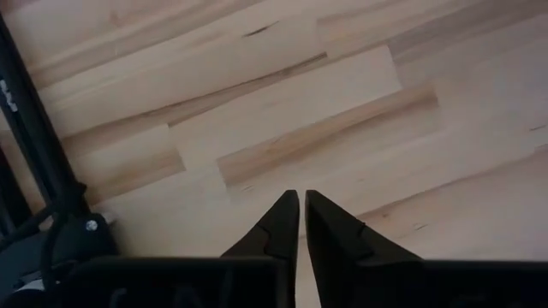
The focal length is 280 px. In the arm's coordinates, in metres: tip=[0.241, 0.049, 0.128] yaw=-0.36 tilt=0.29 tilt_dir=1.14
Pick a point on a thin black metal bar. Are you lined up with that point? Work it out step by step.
Thin black metal bar: pixel (21, 106)
Going straight down, the gripper lands at: (284, 168)
Offset right in the picture ≈ -0.232 m
Offset up in the picture ≈ 0.056 m
Picture right, in the arm's axes = (cos(yaw), sin(yaw)) = (cos(-0.36), sin(-0.36)) = (0.936, -0.352)
Picture up, in the arm's axes = (-sin(yaw), cos(yaw)) = (0.352, 0.936)
Move = offset right × picture right + offset up × picture up = -0.232 × (0.936, -0.352) + 0.056 × (0.352, 0.936) = (-0.197, 0.134) m
New position = tip + move = (0.241, 0.049) + (-0.197, 0.134) = (0.044, 0.183) m
Length of the move = √((-0.197)² + 0.134²) = 0.238 m
Lined up (within 0.02 m)? 0.238 ≥ 0.02, so no
